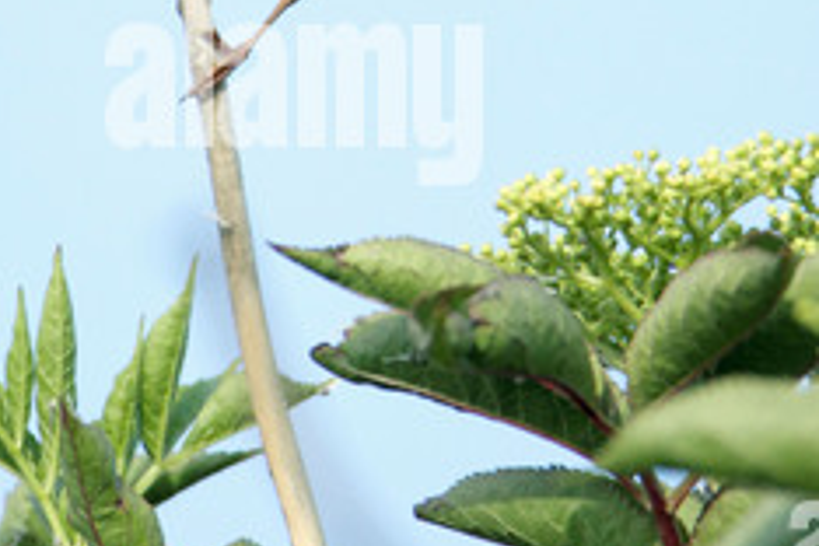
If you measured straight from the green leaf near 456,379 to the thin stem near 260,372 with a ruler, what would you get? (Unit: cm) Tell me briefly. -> Roughly 4.4 cm.
